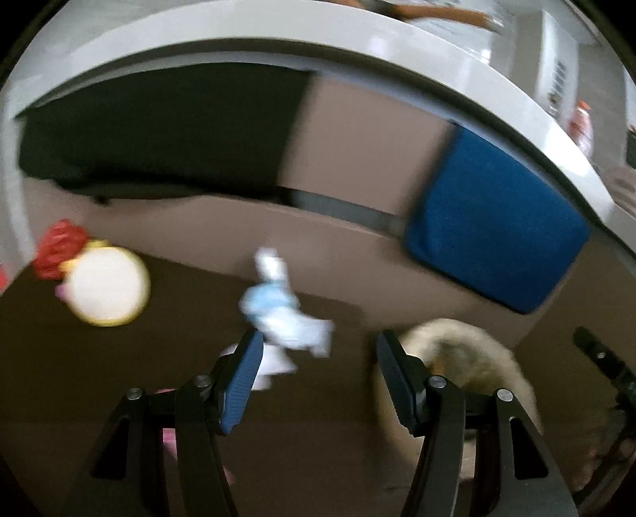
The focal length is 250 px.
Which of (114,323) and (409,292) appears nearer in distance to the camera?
(114,323)

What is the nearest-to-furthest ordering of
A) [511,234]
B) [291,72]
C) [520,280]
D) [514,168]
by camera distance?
1. [291,72]
2. [514,168]
3. [511,234]
4. [520,280]

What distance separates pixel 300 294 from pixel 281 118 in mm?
224

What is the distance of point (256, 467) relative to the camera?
0.476 ft

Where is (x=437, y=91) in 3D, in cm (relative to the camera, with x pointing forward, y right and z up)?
(17.9, 12.1, 18.1)

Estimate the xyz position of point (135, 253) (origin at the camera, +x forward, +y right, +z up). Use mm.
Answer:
(306, -289, 24)

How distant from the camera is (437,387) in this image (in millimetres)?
69

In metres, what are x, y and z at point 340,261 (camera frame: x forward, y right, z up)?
(0.306, 0.026, 0.009)

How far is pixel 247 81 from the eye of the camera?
179 millimetres

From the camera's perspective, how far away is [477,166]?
0.212 metres

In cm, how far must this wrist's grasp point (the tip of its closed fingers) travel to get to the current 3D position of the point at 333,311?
19.4

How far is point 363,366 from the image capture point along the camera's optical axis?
261mm

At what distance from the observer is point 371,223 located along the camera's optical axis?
0.927 feet

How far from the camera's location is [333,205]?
0.911ft

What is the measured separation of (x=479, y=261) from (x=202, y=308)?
0.361 metres

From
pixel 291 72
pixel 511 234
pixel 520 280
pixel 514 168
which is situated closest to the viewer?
pixel 291 72

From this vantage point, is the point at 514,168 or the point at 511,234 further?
the point at 511,234

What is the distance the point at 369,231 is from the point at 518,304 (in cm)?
30.9

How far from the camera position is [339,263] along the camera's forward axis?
309 millimetres

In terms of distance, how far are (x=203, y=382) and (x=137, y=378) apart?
17.8 cm

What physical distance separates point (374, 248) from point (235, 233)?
17.3cm

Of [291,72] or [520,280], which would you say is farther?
[520,280]

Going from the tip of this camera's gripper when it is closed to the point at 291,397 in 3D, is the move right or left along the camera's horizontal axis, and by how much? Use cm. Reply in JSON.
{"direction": "left", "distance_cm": 2.6}

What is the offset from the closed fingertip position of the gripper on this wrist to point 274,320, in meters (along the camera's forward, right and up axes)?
(0.116, -0.045, -0.019)

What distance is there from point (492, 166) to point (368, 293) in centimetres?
23.4

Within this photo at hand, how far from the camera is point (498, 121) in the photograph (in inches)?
6.93

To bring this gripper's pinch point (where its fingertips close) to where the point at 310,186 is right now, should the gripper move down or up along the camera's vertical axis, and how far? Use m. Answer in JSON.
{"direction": "up", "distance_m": 0.123}
